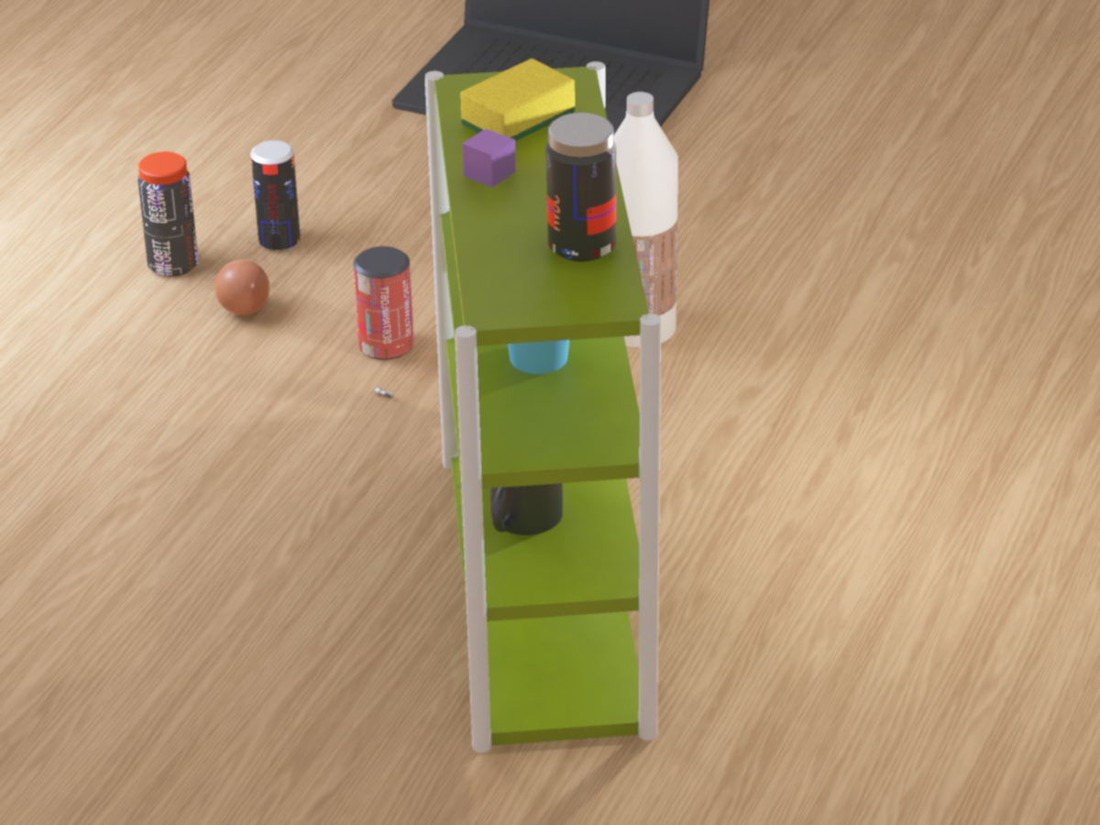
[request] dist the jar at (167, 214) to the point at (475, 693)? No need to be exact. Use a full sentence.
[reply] From the jar at (167, 214) to the point at (475, 693) it is 0.9 meters.
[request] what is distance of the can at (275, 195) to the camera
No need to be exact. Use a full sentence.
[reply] The distance between the lens and the can at (275, 195) is 3.5 meters.
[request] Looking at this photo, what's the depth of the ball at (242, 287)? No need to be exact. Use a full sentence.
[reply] Measured from the camera, the ball at (242, 287) is 3.4 meters away.
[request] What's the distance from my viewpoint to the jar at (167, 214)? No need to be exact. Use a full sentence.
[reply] The distance from the camera to the jar at (167, 214) is 3.5 meters.
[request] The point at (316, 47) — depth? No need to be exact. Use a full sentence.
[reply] The point at (316, 47) has a depth from the camera of 4.0 meters.
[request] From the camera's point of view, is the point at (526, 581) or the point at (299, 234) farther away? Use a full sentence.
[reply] As for the point at (299, 234) and the point at (526, 581), the farther away is the point at (299, 234).
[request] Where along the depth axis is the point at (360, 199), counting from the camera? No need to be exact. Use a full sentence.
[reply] In this image, the depth of the point at (360, 199) is roughly 3.7 meters.
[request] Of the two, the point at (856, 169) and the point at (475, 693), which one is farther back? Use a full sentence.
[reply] Looking at the point at (856, 169) and the point at (475, 693), the one further back is the point at (856, 169).
